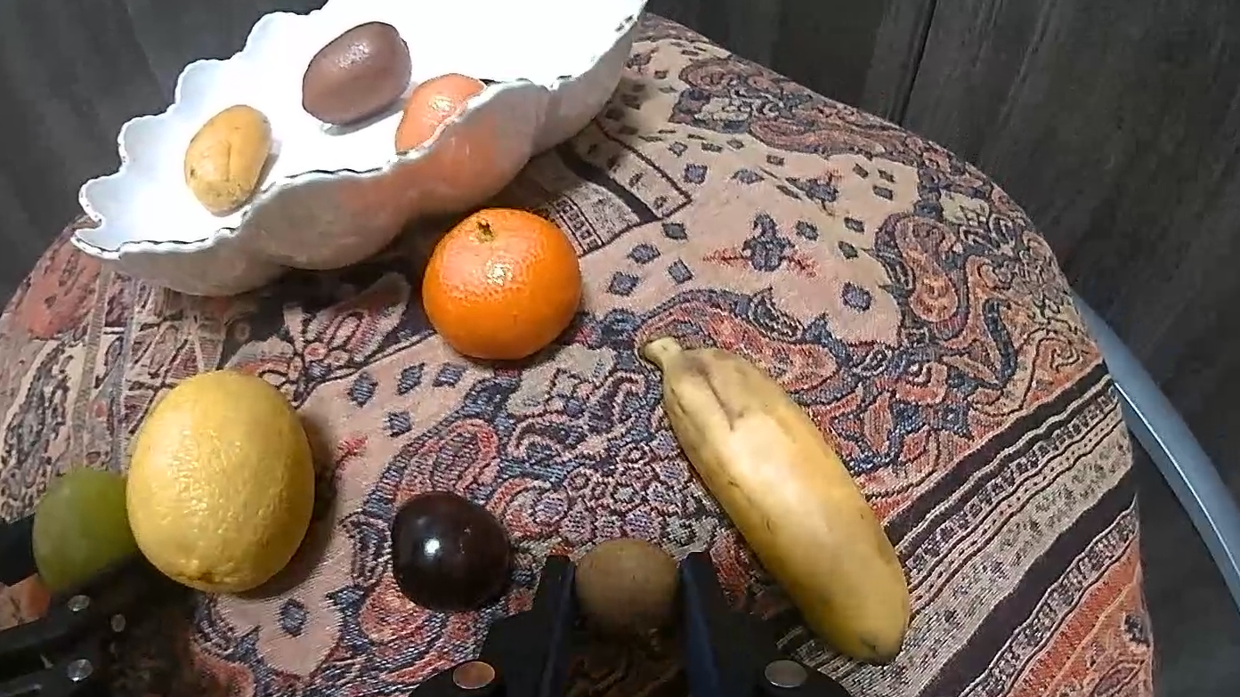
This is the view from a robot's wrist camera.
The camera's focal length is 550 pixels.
Tell me which of the dark plum located at (447, 546) and the white scalloped bowl is more distant from the lens.
the white scalloped bowl
How broad is the banana? Round it. Don't use digits.
three centimetres
